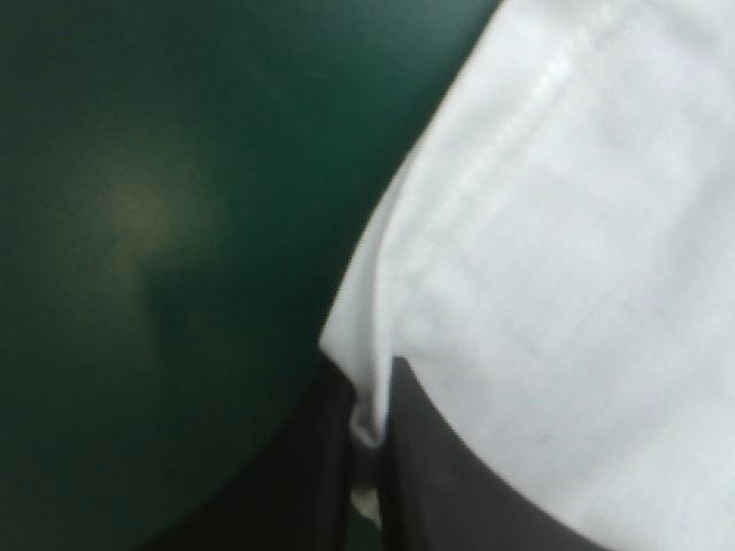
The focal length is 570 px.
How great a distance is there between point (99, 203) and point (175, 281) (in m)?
0.02

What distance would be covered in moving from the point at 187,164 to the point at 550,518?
82 millimetres

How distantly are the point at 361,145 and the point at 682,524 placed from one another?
114 mm

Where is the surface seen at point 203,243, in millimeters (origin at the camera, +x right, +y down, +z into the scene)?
(-31, -1, 110)

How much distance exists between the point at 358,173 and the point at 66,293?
0.06 m

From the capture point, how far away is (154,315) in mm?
114

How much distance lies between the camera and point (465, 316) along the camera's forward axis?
0.12 metres

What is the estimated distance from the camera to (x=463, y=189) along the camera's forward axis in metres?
0.12

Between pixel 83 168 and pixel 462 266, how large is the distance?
2.98 inches

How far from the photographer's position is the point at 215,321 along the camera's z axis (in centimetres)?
11.4

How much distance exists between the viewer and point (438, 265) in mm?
117

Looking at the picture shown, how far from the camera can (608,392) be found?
12.8cm

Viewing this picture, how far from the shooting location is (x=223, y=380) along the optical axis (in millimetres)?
118

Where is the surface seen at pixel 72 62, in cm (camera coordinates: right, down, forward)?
(-5.1, -3.2, 10.0)

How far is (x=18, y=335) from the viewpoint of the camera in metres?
0.12

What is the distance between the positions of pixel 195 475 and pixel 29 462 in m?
0.04

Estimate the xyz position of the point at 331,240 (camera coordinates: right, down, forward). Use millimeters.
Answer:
(-6, -1, 110)

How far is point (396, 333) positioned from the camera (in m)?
0.12
